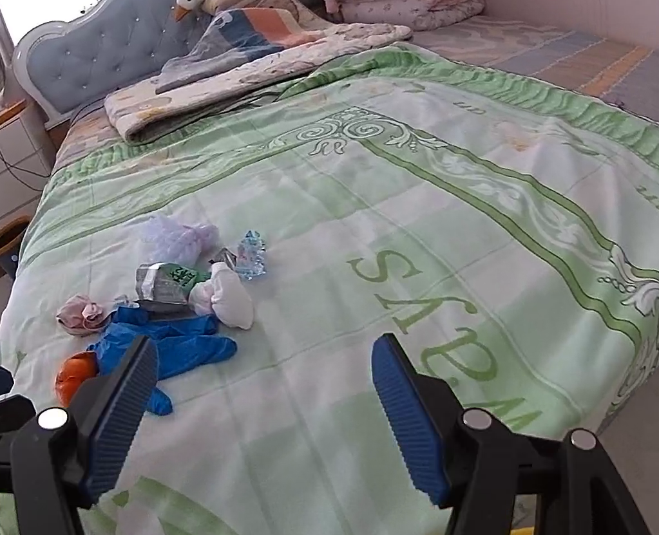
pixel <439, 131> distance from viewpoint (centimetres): 57.3
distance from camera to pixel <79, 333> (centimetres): 34.6
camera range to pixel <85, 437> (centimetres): 6.8
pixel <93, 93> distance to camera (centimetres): 166.2
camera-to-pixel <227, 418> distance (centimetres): 26.7
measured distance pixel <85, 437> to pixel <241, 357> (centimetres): 24.4
